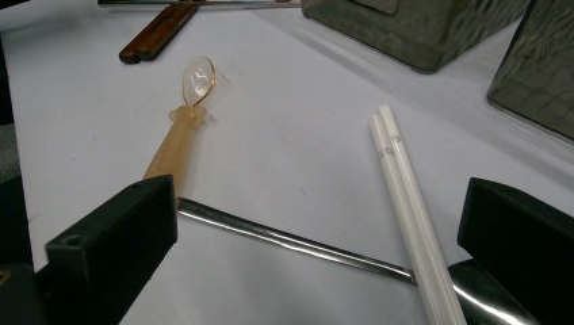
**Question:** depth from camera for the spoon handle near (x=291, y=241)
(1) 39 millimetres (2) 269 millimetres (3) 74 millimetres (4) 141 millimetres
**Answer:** (4) 141 millimetres

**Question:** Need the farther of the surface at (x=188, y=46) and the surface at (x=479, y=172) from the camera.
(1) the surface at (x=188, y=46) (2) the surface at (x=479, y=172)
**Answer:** (1) the surface at (x=188, y=46)

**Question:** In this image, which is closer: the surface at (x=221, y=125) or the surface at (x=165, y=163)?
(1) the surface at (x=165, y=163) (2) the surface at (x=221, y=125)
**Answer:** (1) the surface at (x=165, y=163)

